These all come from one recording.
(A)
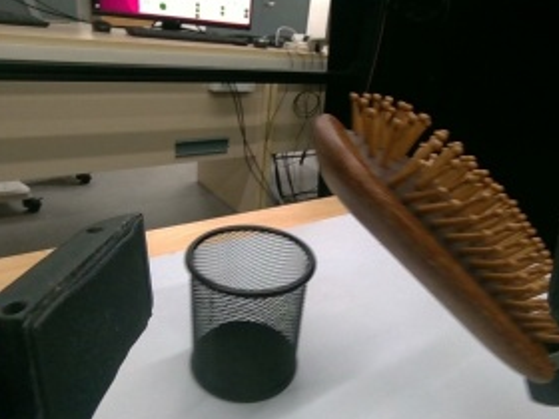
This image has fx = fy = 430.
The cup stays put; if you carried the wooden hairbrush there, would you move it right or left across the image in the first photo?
Left.
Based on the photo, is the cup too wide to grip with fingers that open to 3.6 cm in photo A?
Yep.
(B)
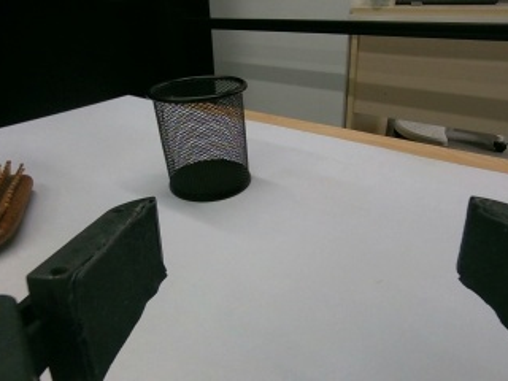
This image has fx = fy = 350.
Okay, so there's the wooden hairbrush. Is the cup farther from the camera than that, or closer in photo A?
Farther.
